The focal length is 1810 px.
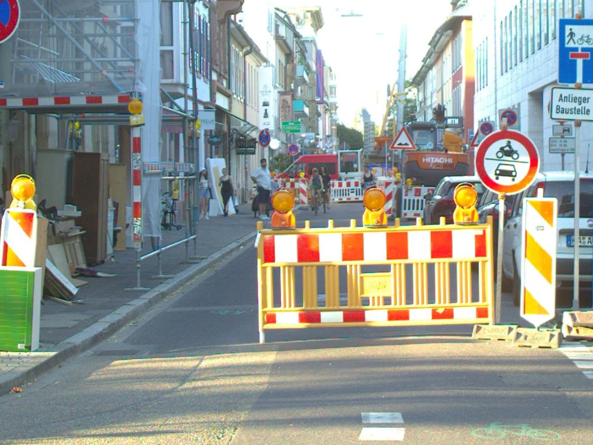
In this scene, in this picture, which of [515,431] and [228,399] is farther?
[228,399]

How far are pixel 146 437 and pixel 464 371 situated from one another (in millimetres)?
4136

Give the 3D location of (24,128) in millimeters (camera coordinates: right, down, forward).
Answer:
(-3801, -1296, 25298)

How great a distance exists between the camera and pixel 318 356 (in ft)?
50.7

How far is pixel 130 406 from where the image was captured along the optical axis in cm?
1226

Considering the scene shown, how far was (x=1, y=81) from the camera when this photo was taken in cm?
2279

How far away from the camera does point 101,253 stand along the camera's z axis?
28.0 m

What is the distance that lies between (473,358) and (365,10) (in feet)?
177

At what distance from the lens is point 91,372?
14.8 metres

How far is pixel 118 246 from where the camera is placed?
94.1 ft

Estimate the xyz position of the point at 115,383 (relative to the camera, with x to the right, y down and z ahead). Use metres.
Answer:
(-1.37, 1.21, 13.75)

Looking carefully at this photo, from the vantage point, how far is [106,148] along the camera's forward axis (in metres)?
33.8

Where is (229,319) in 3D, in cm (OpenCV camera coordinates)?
(-73, 105, 1972)

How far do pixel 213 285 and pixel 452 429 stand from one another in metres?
14.8

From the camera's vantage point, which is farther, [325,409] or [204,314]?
[204,314]

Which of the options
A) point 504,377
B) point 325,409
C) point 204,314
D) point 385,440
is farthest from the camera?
point 204,314

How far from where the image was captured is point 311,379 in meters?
13.7

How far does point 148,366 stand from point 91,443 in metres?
4.62

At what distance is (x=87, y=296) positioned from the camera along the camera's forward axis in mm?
21159

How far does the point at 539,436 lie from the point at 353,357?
4764mm

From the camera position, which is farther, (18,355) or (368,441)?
(18,355)

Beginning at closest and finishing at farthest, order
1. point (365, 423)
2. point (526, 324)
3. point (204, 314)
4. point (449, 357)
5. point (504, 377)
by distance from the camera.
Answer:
1. point (365, 423)
2. point (504, 377)
3. point (449, 357)
4. point (526, 324)
5. point (204, 314)

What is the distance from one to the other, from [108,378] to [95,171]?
14.4 meters
